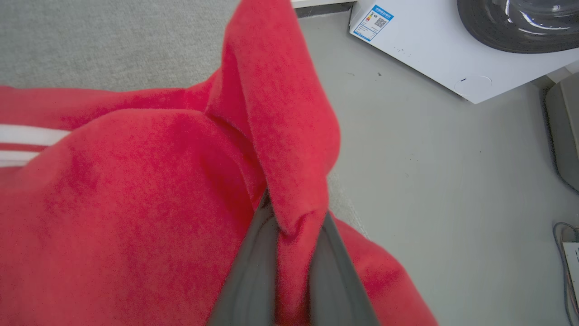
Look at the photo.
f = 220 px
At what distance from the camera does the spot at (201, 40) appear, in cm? 16.8 cm.
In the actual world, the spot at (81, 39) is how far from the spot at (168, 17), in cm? 5.9 cm.
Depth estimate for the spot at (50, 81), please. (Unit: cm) 11.8 cm.
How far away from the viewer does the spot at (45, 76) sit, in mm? 118 mm.
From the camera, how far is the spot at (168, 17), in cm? 16.3 cm.
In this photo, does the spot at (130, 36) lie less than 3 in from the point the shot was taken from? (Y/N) N.
